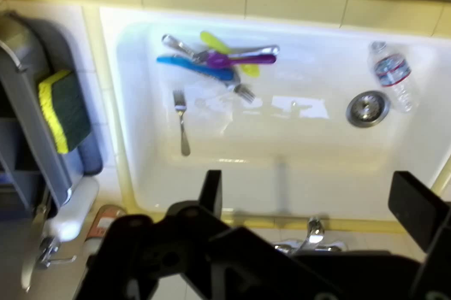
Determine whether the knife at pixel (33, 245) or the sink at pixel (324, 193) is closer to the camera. knife
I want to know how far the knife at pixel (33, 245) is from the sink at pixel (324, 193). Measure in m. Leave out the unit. 0.66
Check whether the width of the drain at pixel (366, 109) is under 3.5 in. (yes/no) No.
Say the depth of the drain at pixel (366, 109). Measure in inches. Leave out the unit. 32
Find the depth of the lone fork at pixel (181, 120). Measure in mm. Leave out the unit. 797
